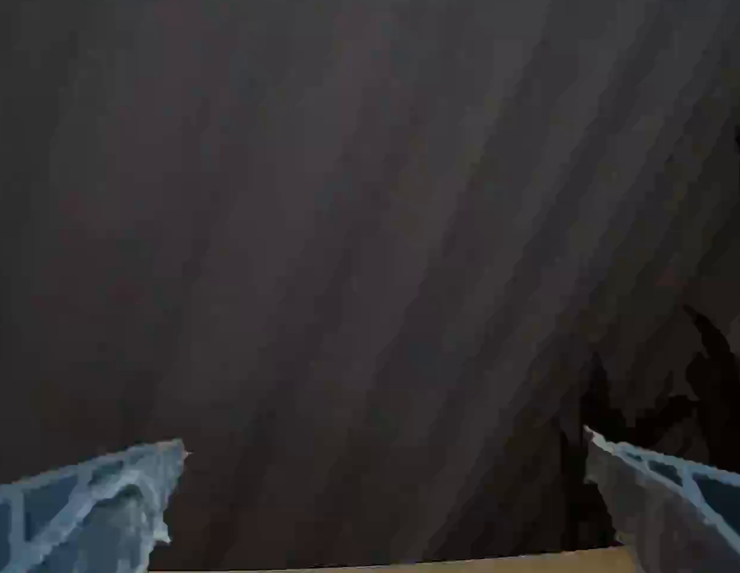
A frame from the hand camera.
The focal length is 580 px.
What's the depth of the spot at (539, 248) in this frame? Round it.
About 103 cm from the camera.

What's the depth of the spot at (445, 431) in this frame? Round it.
About 114 cm from the camera.

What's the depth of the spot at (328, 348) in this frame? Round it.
About 92 cm from the camera.

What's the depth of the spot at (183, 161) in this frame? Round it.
About 70 cm from the camera.

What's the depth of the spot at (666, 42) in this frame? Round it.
About 94 cm from the camera.

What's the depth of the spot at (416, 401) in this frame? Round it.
About 107 cm from the camera.

